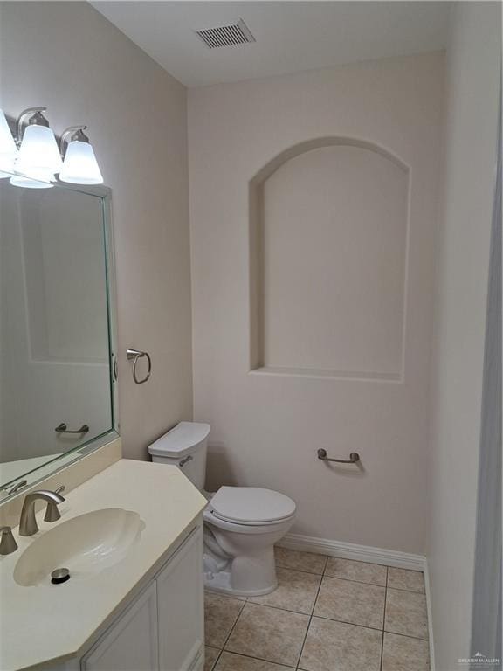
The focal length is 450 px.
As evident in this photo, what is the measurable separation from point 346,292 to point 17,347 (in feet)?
5.63

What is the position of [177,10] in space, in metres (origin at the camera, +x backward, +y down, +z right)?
(-1.86, -1.34, -0.31)

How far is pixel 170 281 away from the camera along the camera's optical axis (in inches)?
97.7

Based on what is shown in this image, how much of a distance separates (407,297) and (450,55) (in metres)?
1.07

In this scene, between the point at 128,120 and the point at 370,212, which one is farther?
the point at 370,212

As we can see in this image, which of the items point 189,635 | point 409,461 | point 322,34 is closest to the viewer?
point 189,635

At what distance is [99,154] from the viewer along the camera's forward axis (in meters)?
1.88

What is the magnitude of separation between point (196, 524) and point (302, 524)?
3.95 feet

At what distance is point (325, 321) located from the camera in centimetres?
261

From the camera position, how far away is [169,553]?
1415 millimetres

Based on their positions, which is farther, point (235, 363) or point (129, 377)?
point (235, 363)

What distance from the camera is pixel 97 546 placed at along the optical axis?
5.04ft

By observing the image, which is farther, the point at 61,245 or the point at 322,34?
the point at 322,34

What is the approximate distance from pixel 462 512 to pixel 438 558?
30.2 inches

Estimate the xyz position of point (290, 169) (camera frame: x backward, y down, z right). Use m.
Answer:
(-2.60, -0.96, 0.23)

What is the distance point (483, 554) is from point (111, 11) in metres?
2.25

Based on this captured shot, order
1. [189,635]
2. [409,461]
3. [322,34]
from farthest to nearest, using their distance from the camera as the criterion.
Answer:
[409,461]
[322,34]
[189,635]

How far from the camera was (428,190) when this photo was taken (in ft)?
7.34

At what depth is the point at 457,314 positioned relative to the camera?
1.32 metres

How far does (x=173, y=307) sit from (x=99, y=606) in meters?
1.64

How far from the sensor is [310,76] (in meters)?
2.38

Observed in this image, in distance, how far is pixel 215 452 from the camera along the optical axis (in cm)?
279

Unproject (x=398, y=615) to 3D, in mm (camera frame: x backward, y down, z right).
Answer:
(-2127, 1326, 697)
